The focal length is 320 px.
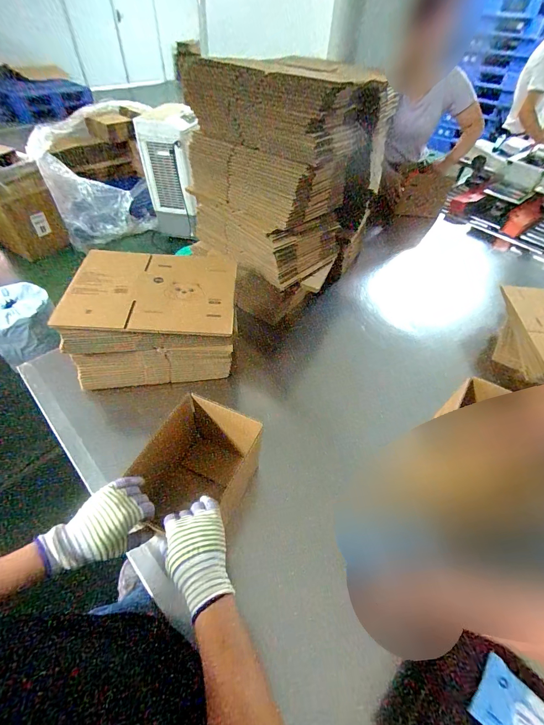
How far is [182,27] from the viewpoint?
1.815ft

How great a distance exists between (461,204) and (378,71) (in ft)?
4.416

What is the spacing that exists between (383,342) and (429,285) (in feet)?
3.947

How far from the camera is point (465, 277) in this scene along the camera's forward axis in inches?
81.31

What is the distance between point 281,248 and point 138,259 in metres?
0.409

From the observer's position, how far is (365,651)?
0.629 meters

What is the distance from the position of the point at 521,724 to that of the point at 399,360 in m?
0.957

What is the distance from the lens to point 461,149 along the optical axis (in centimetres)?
178.0

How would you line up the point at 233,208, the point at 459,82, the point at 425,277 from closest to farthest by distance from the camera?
the point at 233,208, the point at 459,82, the point at 425,277

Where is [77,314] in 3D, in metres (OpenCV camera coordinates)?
(-0.439, -0.109, 0.728)

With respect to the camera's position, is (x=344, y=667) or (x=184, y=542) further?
(x=344, y=667)

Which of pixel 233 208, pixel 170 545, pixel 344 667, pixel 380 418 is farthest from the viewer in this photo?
pixel 380 418

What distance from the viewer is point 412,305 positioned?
7.413 ft

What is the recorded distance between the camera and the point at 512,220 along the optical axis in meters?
1.790

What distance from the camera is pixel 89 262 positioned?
2.739 feet

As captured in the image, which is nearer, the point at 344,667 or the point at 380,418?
the point at 344,667

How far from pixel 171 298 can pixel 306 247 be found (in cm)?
46.1

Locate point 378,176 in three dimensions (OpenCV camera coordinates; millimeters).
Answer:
(440, -768, 1330)

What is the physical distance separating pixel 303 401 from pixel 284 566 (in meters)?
0.653

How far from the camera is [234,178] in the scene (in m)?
1.013

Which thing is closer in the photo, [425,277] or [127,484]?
[127,484]

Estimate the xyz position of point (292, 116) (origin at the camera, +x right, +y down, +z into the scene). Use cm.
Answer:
(5.0, -60.9, 79.6)

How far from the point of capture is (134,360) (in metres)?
0.855
